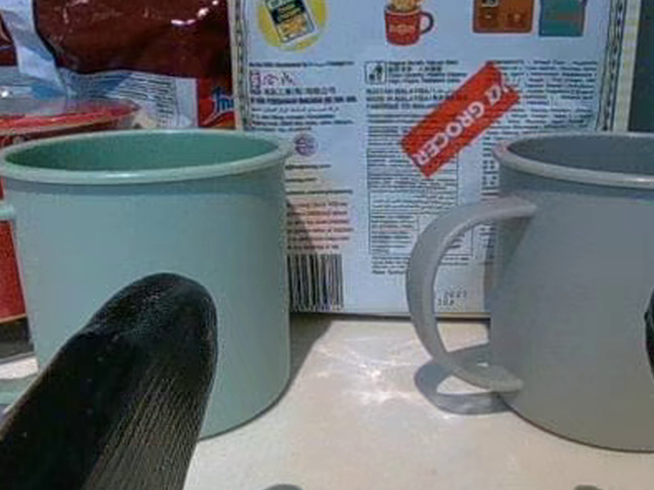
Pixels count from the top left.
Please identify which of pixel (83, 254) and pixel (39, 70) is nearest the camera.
Pixel (83, 254)

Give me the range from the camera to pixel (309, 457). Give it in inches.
7.4 in

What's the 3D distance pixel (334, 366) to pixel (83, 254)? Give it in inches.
3.9 in

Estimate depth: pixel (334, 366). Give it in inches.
9.5 in

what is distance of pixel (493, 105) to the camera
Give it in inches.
9.2 in

